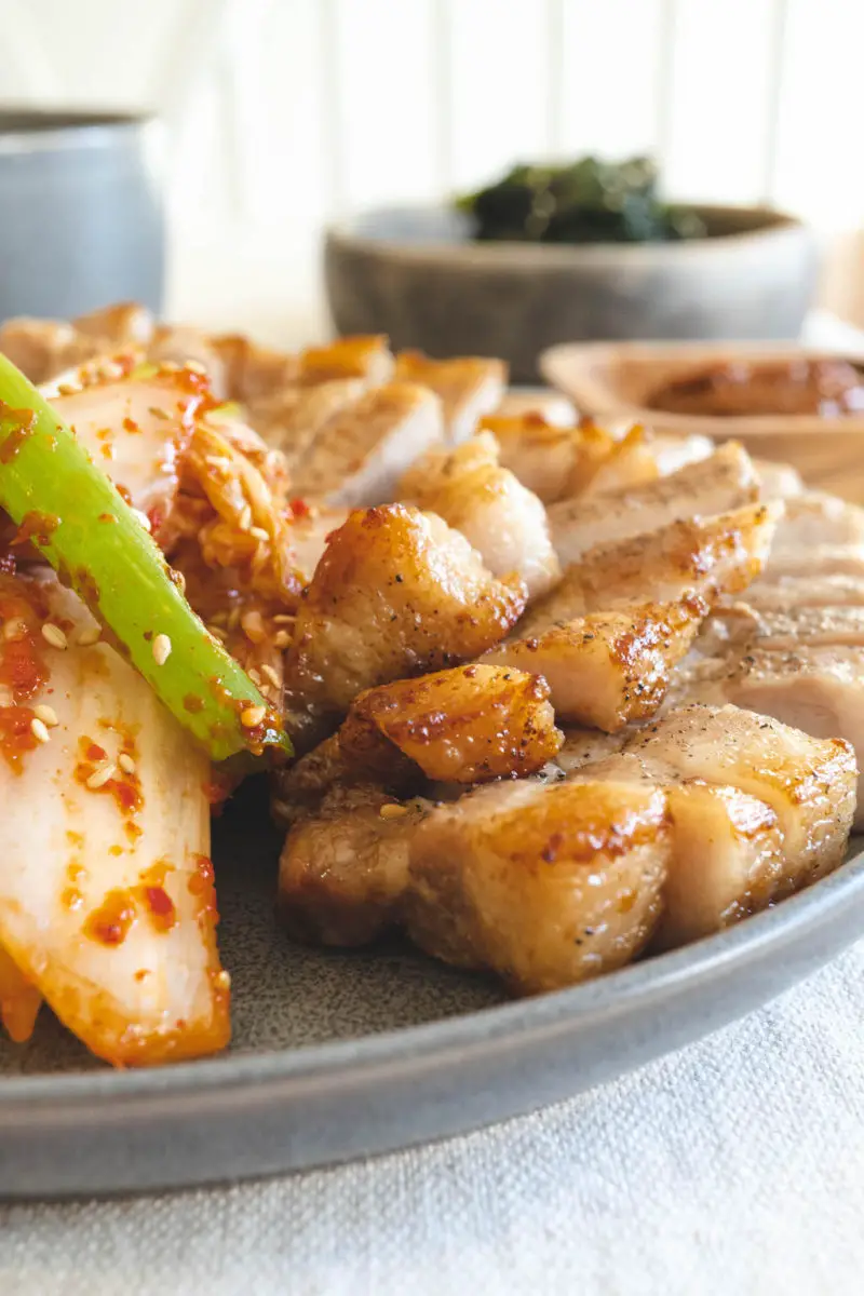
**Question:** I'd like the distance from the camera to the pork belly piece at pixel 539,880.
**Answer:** 228 millimeters

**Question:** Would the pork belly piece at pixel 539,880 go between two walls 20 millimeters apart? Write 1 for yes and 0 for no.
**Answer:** 0

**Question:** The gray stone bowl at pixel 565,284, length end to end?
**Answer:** 128 millimeters

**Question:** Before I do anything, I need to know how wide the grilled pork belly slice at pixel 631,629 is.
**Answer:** 19 millimeters

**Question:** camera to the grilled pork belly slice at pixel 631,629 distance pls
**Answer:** 260 millimeters

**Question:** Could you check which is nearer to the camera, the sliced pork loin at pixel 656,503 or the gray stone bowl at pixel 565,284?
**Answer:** the sliced pork loin

